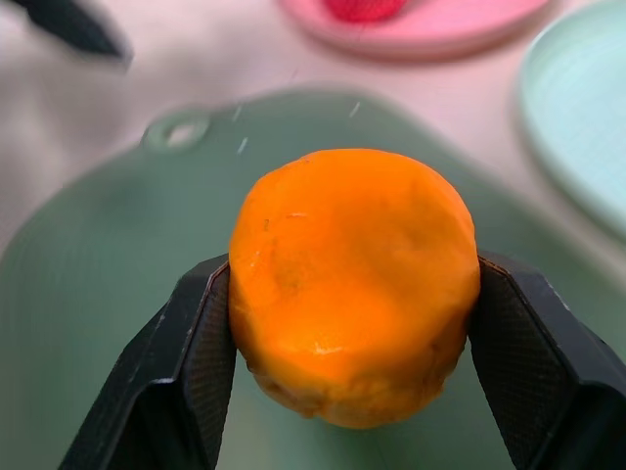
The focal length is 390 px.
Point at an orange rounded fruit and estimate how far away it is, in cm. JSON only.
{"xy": [355, 286], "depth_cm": 7.2}
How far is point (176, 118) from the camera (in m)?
0.210
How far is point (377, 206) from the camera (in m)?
0.079
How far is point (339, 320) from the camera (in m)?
0.069
